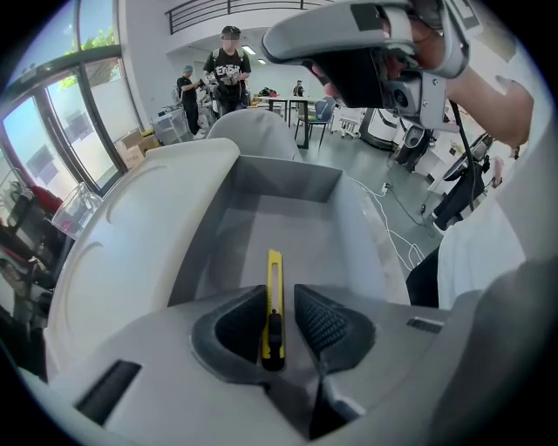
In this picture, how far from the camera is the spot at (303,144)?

1.854 m

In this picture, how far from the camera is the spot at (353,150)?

1.981 m

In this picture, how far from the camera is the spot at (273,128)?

0.371 m

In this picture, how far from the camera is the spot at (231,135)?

0.393 m

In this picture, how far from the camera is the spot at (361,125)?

2.240 m

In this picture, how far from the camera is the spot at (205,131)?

2.517 m

